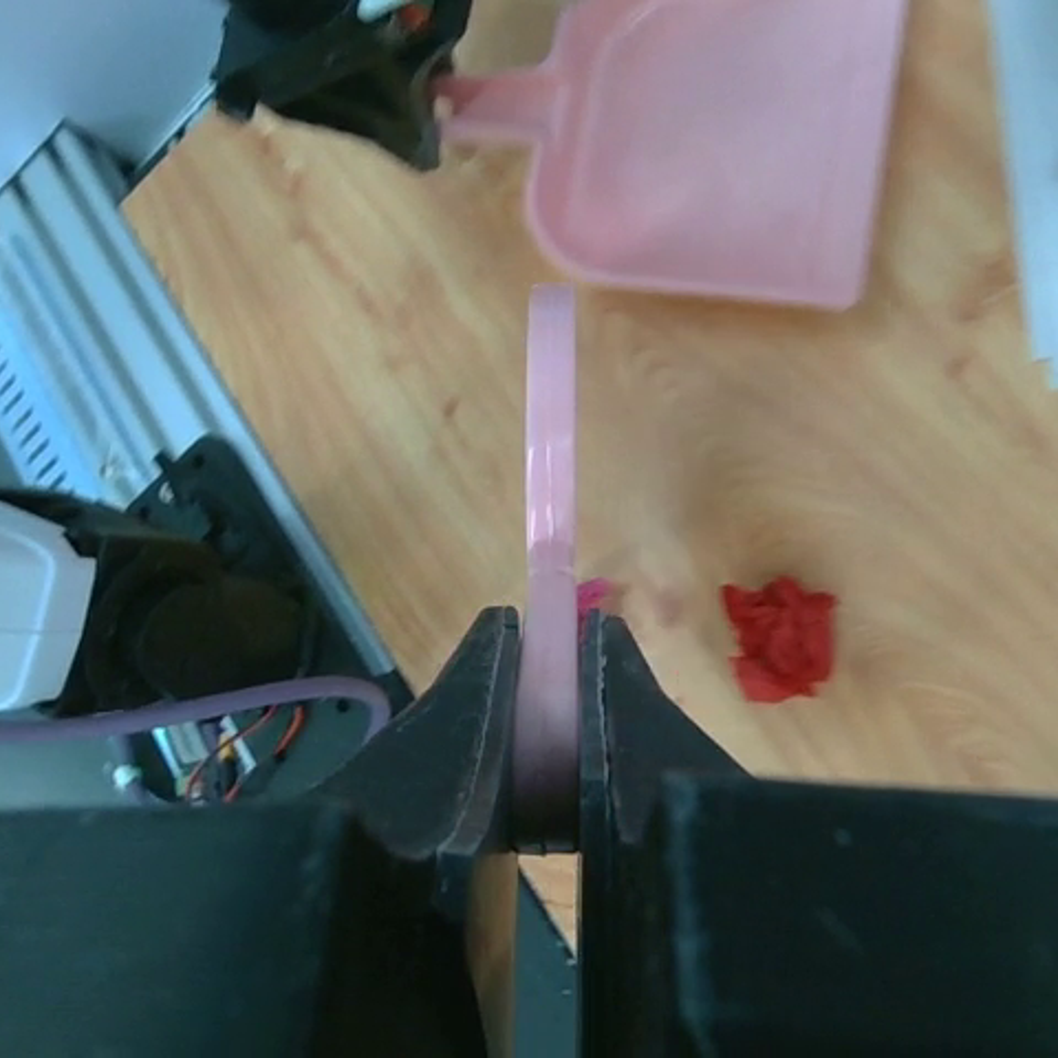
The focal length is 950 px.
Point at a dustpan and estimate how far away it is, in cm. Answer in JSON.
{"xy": [702, 109], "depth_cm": 38.8}
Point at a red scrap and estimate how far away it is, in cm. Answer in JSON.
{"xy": [779, 616], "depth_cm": 34.5}
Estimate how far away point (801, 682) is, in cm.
35.1
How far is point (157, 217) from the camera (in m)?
0.488
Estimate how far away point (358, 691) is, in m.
0.415
